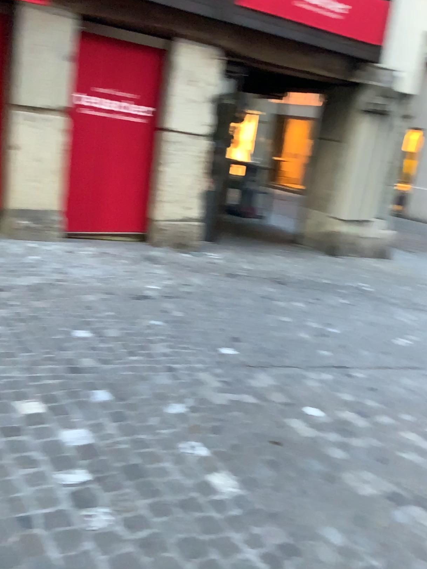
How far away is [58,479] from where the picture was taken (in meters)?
2.10

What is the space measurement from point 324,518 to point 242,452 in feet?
1.61

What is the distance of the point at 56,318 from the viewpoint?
3.70 m

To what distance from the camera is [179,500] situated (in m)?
2.12

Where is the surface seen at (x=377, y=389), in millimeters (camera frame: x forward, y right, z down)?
(3648, 1065, 684)

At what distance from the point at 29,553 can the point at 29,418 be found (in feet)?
2.67

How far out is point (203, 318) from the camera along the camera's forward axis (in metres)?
4.36

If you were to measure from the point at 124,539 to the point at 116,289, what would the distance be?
287 centimetres

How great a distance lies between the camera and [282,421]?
9.63ft

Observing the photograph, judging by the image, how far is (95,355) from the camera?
10.7ft

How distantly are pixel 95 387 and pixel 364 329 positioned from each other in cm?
284

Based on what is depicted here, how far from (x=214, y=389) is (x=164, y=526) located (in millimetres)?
1234

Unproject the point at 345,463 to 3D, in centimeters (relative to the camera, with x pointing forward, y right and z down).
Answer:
(263, 62, 83)

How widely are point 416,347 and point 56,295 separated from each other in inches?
118

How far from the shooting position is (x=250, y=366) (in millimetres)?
3630

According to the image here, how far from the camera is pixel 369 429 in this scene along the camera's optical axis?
3042 mm

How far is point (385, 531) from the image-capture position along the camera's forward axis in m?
2.17

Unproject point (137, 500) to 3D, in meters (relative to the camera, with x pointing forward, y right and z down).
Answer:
(2.07, -0.27, 0.78)
